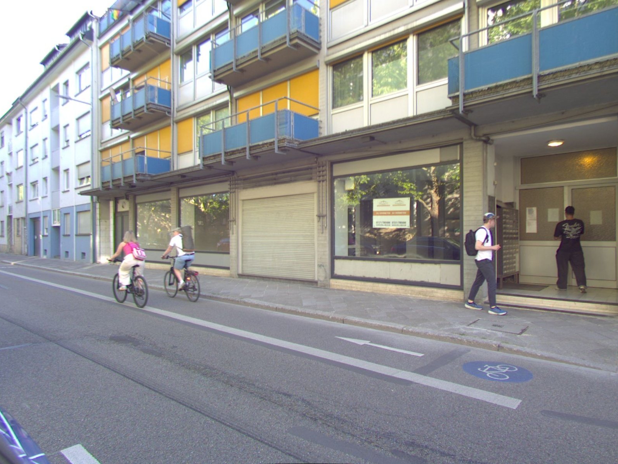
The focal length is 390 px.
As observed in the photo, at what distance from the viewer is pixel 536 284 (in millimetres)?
9289

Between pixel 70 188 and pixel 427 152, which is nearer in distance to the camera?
pixel 427 152

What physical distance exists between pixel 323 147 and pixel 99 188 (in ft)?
45.7

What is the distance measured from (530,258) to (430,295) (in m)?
2.93

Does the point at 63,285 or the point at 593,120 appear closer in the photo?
the point at 593,120

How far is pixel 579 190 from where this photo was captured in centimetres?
876

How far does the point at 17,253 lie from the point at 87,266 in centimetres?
1883

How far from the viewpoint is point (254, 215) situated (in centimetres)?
1267

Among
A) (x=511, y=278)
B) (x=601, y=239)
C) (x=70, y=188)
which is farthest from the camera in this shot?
(x=70, y=188)

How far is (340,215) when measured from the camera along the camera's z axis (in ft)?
35.0

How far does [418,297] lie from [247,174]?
6858mm

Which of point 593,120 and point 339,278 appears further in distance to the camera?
point 339,278

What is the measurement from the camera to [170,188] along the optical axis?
16.0m

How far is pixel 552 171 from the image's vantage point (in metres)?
9.08

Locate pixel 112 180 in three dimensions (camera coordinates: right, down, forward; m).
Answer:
(-8.41, -2.14, 16.54)

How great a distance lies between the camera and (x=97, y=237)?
21.3m

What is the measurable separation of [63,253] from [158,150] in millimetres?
13509

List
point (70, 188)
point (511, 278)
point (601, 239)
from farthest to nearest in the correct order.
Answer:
point (70, 188) → point (511, 278) → point (601, 239)

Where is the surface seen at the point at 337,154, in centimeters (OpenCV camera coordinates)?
(74, -198, 1015)

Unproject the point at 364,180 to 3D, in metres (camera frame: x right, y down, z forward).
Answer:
(1.54, -1.39, 10.72)

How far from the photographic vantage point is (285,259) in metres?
11.6

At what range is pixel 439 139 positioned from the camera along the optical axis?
8343 mm

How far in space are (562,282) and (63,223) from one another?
27519 mm
